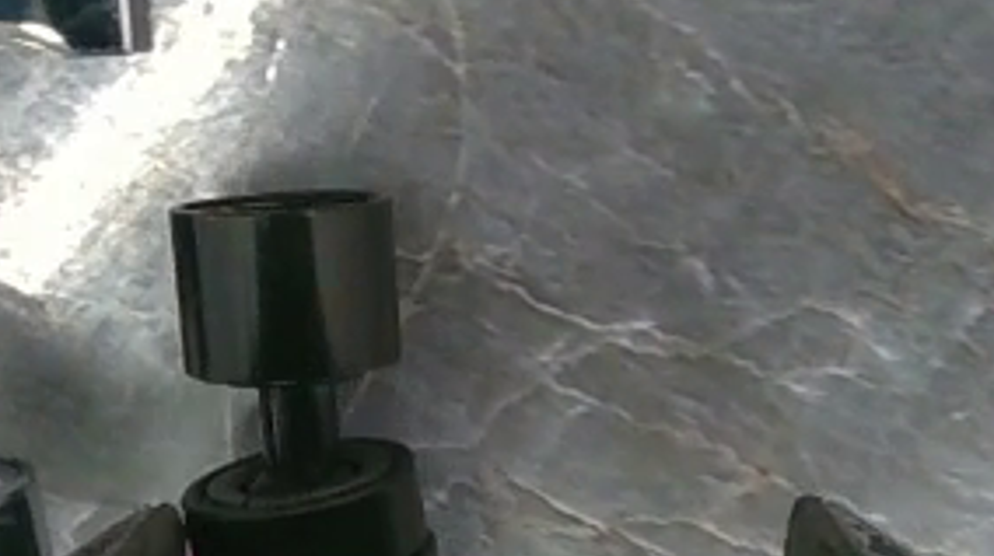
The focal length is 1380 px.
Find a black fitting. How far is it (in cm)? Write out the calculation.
Position in the image: (313, 543)
Opposite edges: (191, 541), (423, 507)
Apparent size = sqrt((423 - 191)^2 + (541 - 507)^2) = 234 px
True size ≈ 2.5 cm
Depth = focal length * true size / apparent size = 1380 * 2.5 / 234 = 14.7 cm
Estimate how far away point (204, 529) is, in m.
0.14
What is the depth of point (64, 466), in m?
0.16
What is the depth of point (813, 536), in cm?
13.8
